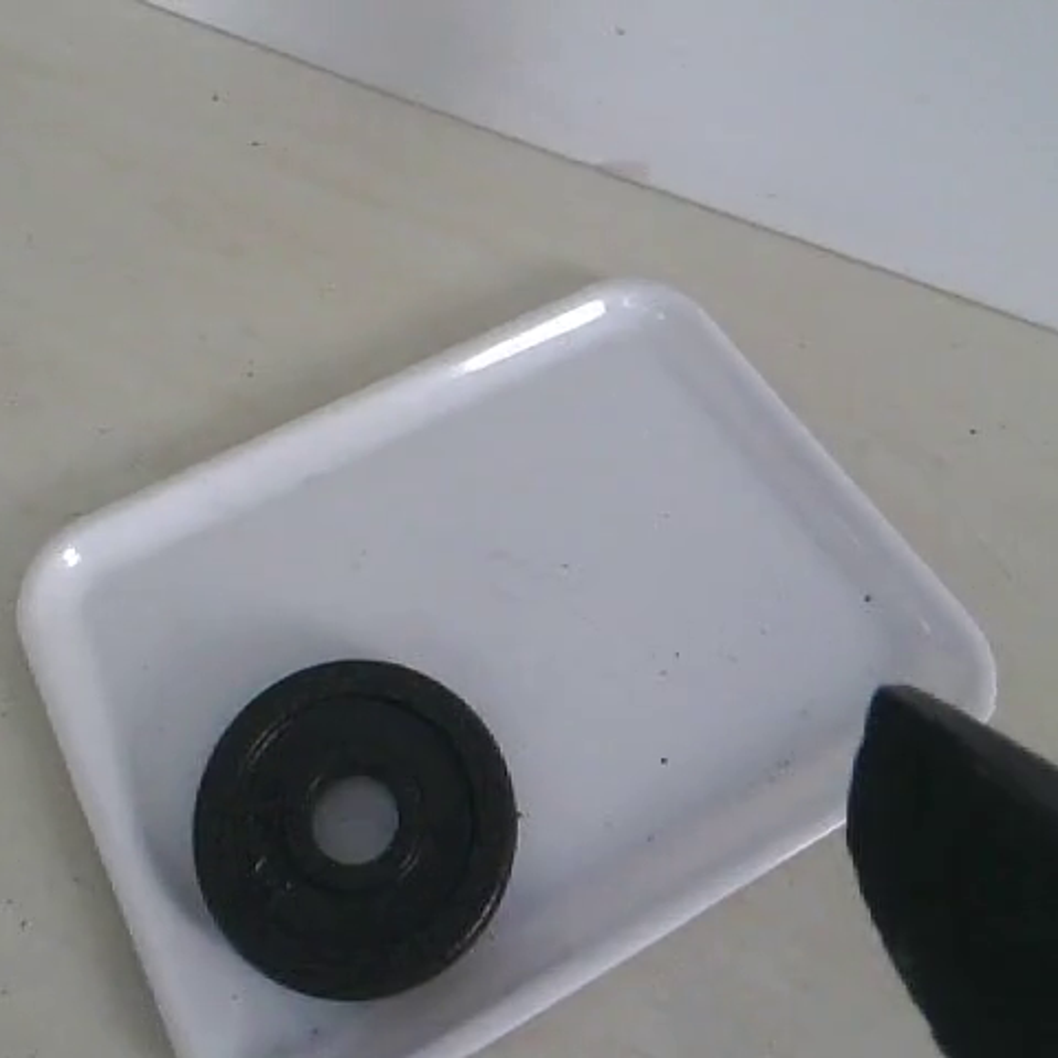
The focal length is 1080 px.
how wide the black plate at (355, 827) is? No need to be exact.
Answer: 9 cm
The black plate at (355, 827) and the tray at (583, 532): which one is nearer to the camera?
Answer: The black plate
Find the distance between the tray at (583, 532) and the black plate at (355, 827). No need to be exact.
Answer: 13 cm
